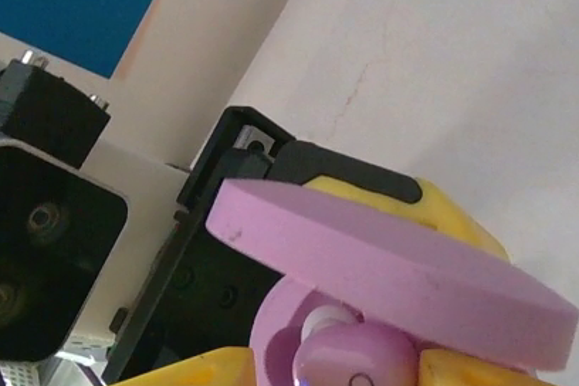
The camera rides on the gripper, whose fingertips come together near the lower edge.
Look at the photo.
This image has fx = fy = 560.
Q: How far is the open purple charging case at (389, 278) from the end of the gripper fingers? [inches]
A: about 1.1 in
